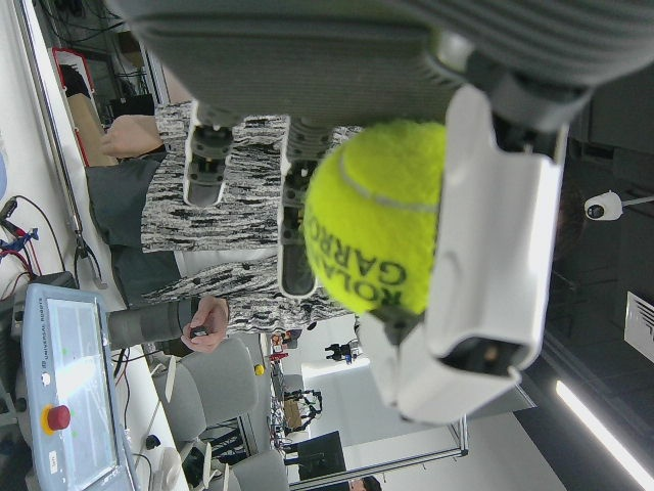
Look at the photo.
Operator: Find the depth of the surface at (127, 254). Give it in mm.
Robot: 1086 millimeters
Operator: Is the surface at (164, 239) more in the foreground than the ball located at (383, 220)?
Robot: No
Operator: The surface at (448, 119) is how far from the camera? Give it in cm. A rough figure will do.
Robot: 8 centimeters
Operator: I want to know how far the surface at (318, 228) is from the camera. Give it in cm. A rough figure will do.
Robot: 11 centimeters
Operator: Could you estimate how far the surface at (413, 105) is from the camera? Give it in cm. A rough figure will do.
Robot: 10 centimeters
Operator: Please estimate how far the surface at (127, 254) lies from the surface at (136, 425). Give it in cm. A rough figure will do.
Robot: 38 centimeters
